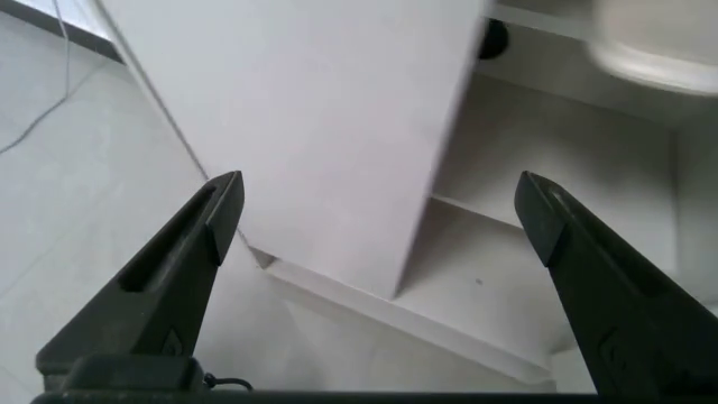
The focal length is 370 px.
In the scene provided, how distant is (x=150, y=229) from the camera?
0.70m

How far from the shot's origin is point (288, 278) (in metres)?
0.64

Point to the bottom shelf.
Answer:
(493, 258)
